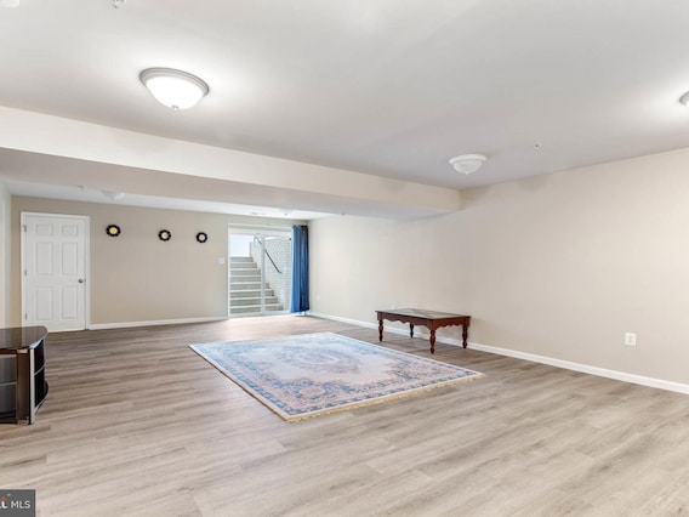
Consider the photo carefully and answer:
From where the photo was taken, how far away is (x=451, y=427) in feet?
9.09

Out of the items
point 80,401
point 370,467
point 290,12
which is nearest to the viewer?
point 290,12

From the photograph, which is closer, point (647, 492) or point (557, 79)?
point (647, 492)

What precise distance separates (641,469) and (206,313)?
7.41 meters

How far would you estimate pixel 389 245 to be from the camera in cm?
699

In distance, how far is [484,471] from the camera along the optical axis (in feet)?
7.20

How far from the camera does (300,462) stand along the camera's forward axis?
2266 mm

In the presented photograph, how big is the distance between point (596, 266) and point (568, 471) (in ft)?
9.00

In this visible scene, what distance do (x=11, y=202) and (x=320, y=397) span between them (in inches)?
248

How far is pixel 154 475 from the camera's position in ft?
6.93

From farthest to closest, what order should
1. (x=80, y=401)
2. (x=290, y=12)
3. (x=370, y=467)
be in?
(x=80, y=401)
(x=370, y=467)
(x=290, y=12)

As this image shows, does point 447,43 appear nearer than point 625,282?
Yes

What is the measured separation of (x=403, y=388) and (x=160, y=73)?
307 centimetres

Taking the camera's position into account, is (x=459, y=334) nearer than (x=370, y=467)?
No

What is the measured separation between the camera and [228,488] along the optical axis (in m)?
2.00

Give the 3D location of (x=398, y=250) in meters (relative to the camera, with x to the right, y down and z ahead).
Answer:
(0.94, -0.14, 6.81)

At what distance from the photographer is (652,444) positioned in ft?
8.35

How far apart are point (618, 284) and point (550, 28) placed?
3.20 m

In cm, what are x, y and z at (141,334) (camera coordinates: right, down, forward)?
(-335, 125, 639)

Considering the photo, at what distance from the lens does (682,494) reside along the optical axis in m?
2.01

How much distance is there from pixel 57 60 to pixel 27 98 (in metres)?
0.78

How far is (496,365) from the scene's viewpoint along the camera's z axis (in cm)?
451

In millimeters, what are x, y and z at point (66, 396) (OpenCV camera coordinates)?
(-2392, 1184, 3322)
